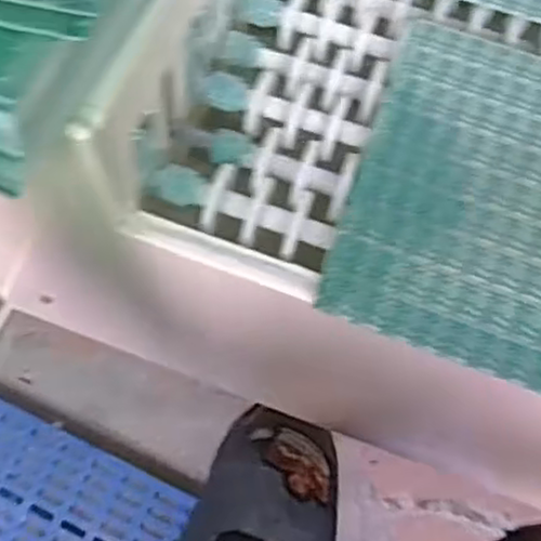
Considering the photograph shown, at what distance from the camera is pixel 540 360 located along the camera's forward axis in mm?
389

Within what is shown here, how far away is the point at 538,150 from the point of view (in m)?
0.431

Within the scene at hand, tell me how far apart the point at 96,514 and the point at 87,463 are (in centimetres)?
7.9

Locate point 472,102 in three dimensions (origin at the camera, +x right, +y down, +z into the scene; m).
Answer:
(0.119, -0.101, 0.439)

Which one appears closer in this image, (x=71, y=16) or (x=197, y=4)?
(x=71, y=16)

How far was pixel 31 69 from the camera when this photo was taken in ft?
0.840

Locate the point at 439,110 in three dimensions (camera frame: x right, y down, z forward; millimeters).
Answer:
(99, -94, 434)

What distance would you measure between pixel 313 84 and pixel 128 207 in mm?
143

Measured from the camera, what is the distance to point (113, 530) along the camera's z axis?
47.12 inches

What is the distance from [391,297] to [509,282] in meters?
0.064

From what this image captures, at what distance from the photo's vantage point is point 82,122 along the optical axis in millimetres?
317

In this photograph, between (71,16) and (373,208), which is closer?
(71,16)

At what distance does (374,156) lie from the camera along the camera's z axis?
1.383ft

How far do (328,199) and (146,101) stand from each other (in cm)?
11.9

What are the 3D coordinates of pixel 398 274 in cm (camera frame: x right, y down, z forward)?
(6.7, 0.0, 40.0)

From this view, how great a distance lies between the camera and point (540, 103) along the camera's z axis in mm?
442

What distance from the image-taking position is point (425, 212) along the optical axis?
1.356ft

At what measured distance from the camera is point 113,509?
1.208m

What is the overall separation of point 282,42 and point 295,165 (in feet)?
0.306

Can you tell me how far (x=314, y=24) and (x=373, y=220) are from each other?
147mm
